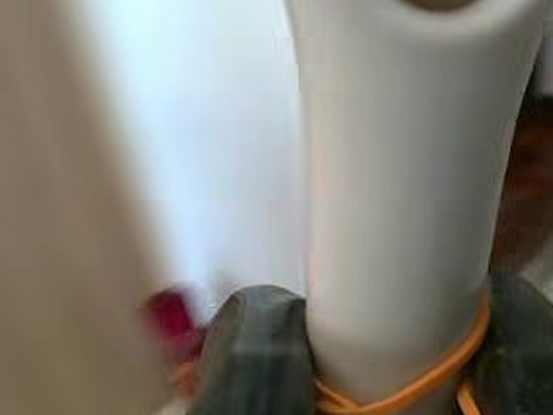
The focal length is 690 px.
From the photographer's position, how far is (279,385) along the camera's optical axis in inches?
2.56

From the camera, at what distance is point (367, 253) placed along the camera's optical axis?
6.9 cm

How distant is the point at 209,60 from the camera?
0.85 m

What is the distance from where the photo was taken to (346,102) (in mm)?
64

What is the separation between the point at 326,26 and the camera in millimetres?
63

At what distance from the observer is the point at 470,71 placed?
6.1cm

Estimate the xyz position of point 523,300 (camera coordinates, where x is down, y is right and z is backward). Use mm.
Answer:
(11, 29, -79)

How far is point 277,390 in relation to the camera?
64 mm

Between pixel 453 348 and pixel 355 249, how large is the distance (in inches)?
0.64

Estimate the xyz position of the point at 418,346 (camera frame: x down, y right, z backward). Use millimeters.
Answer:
(15, 15, -72)

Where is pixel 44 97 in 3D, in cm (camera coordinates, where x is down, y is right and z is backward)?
(-14.5, -30.7, -97.0)

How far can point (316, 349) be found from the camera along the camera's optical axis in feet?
0.25

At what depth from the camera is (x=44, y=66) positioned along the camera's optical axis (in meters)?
0.96
